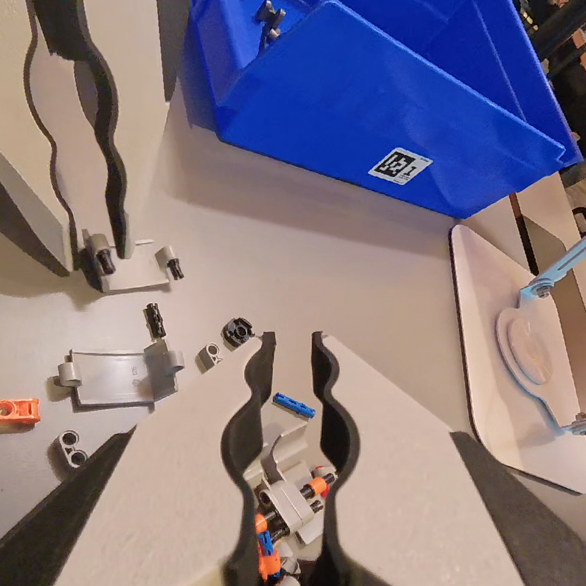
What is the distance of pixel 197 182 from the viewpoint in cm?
29.3

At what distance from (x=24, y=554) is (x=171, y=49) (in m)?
0.178

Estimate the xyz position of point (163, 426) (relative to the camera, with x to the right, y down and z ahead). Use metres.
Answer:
(-0.025, 0.027, 0.092)

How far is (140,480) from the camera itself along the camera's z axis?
0.257ft

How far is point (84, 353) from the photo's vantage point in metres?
0.198

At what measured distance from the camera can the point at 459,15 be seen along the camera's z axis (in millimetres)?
521

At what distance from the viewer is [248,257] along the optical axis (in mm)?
290

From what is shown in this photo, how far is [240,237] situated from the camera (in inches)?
11.54

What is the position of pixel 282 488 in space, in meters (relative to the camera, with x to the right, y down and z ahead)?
(-0.005, 0.090, 0.211)

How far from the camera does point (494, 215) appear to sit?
536 mm

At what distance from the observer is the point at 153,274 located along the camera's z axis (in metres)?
0.242

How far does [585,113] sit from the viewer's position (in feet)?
7.463

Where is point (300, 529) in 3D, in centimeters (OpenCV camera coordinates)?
(0.3, 10.6, 20.2)
